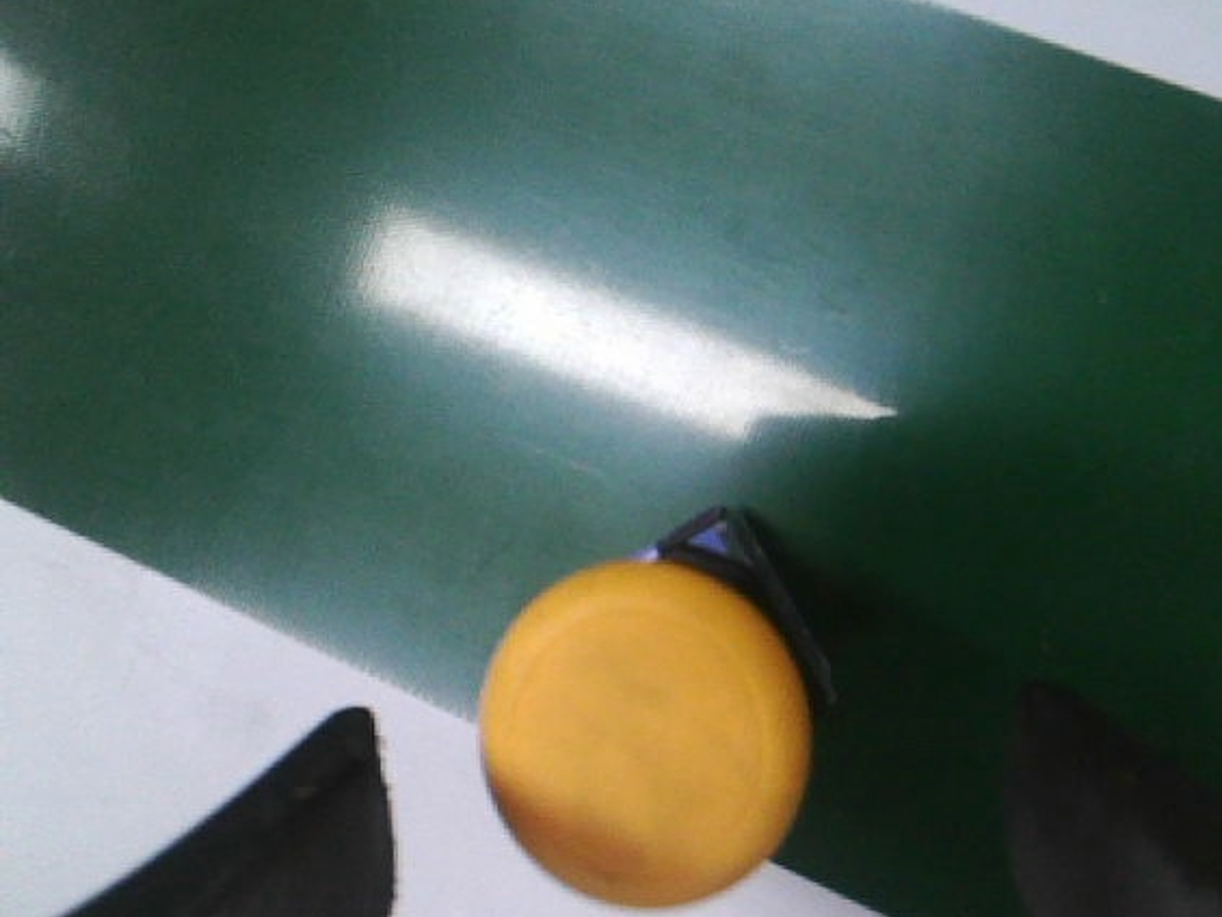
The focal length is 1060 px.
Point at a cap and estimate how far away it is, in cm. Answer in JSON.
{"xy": [645, 725], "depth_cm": 10.7}
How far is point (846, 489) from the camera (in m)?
0.188
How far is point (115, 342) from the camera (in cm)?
20.9
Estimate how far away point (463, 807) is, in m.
0.273
